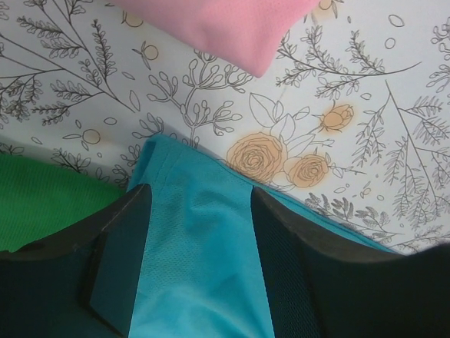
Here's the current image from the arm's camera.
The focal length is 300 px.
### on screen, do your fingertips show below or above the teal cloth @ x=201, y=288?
Above.

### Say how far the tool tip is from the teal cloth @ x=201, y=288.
0.093 m.

